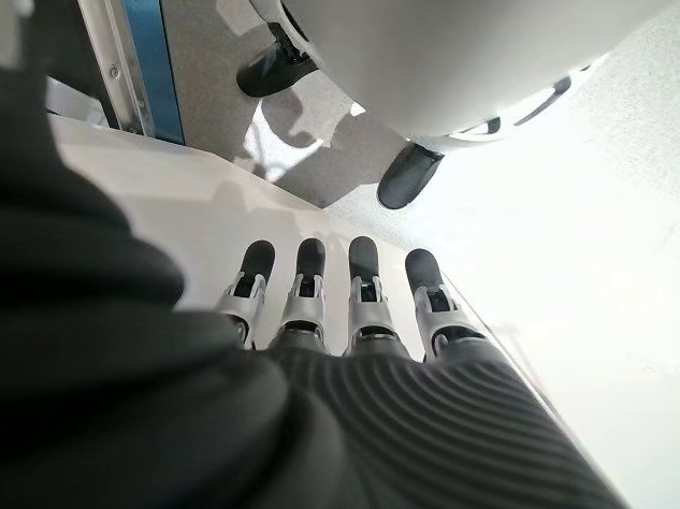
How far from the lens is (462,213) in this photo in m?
0.561

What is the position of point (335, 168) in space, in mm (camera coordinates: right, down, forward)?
(-8, -141, 524)

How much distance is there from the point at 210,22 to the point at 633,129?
26.19 inches

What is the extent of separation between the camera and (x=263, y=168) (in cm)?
52.8

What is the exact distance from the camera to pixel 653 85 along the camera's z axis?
19.65 inches

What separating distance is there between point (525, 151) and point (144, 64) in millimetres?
539

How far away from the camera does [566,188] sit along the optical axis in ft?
1.766

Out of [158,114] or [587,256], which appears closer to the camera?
[158,114]

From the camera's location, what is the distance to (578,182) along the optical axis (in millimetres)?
535

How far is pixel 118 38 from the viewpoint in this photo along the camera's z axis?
0.911 ft

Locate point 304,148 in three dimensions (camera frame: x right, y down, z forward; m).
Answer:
(-0.058, -0.173, 0.520)

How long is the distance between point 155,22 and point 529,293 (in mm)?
643

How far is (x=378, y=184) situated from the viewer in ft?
1.718

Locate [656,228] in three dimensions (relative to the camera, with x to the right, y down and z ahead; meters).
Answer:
(0.488, -0.041, 0.532)

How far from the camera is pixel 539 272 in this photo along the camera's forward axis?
0.568 metres

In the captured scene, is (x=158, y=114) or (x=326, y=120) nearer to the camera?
(x=158, y=114)

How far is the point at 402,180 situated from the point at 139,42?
1.214 ft

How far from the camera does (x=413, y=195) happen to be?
0.526m

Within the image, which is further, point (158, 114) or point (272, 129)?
point (272, 129)

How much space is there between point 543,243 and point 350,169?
33.8 centimetres

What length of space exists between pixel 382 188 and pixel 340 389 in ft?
1.590
